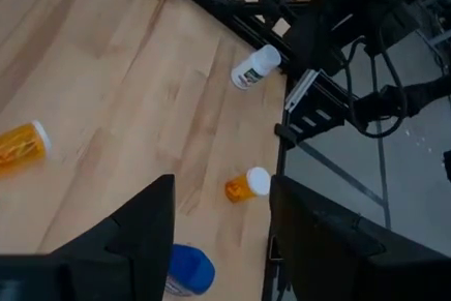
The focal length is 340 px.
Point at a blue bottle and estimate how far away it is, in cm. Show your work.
Location: (190, 274)
Endpoints: (187, 295), (195, 248)
Size in pixels = sqrt((195 - 187)^2 + (295 - 248)^2) = 48 px
True size: about 5.3 cm
Distance from the camera = focal length * true size / size in pixels = 340 * 5.3 / 48 = 37.5 cm
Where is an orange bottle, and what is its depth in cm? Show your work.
Location: (21, 146)
Endpoints: (6, 132), (20, 166)
Size in pixels = sqrt((20 - 6)^2 + (166 - 132)^2) = 37 px
True size: about 4.1 cm
Distance from the camera = focal length * true size / size in pixels = 340 * 4.1 / 37 = 37.7 cm
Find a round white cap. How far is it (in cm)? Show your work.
Location: (258, 175)
Endpoints: (257, 194), (259, 166)
Size in pixels = sqrt((259 - 257)^2 + (194 - 166)^2) = 28 px
True size: about 4.5 cm
Distance from the camera = focal length * true size / size in pixels = 340 * 4.5 / 28 = 54.6 cm
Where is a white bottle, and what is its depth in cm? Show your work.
Location: (265, 59)
Endpoints: (234, 84), (277, 50)
Size in pixels = sqrt((277 - 234)^2 + (84 - 50)^2) = 55 px
True size: about 10.6 cm
Distance from the camera = focal length * true size / size in pixels = 340 * 10.6 / 55 = 65.5 cm
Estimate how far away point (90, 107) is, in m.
0.48
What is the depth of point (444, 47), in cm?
455.6
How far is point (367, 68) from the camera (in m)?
3.11
